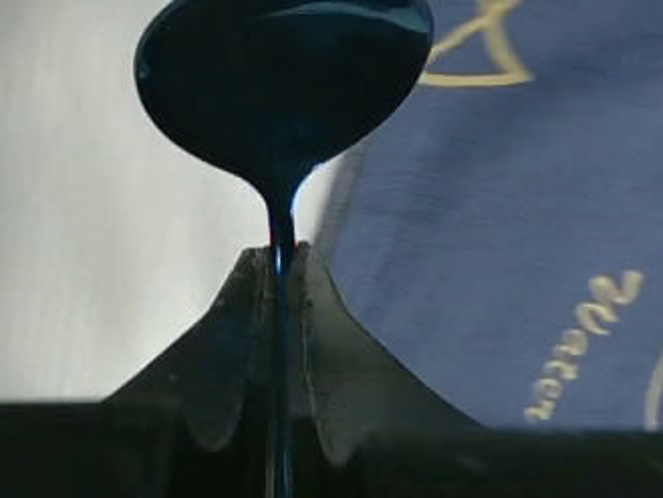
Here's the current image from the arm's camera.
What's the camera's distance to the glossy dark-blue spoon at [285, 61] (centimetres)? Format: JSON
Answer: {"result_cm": 12.2}
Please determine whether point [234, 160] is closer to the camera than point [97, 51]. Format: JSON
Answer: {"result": true}
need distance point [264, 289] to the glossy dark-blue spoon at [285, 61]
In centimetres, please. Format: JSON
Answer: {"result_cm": 3.6}
